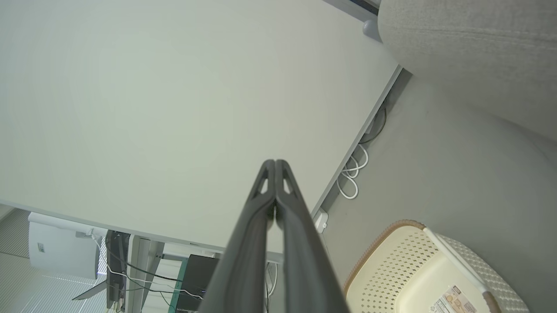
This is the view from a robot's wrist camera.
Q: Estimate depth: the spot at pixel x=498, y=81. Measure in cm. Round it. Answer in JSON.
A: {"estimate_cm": 19}
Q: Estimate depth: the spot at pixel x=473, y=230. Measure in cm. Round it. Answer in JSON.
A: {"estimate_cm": 41}
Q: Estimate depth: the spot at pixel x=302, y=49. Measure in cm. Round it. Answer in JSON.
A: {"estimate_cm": 59}
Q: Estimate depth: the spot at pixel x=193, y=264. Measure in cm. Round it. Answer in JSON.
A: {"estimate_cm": 185}
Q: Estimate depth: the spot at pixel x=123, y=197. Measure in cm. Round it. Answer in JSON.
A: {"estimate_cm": 74}
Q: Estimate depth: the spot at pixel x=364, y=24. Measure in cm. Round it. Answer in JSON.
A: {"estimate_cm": 58}
